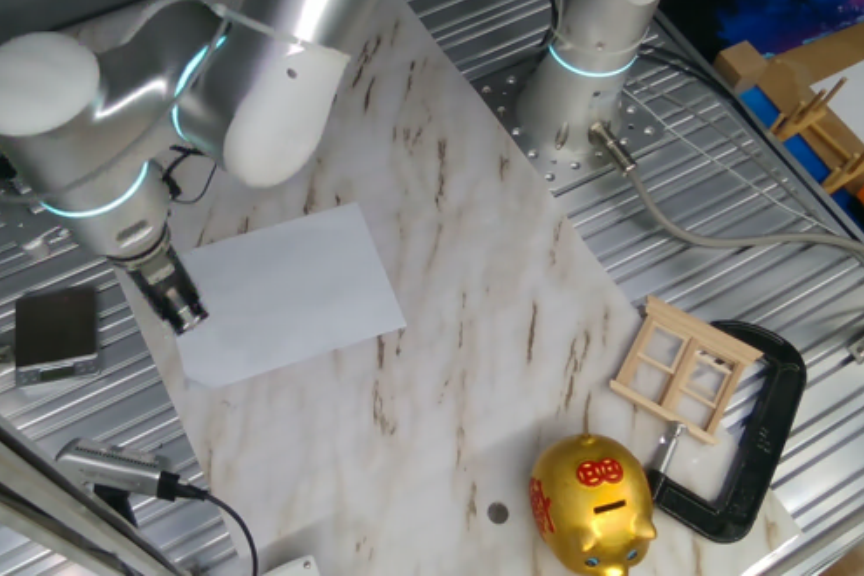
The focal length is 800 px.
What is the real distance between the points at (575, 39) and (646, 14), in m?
0.091
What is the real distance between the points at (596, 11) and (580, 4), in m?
0.023
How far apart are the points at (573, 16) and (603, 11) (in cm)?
4.6
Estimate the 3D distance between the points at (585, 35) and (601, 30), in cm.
2.3
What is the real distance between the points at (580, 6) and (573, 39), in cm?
5.2
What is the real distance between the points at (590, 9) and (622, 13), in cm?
3.8
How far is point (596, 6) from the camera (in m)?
0.981
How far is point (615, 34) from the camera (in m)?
1.007
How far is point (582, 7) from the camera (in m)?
0.997
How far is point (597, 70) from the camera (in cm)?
106.7
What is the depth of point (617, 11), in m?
0.974
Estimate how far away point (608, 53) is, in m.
1.038
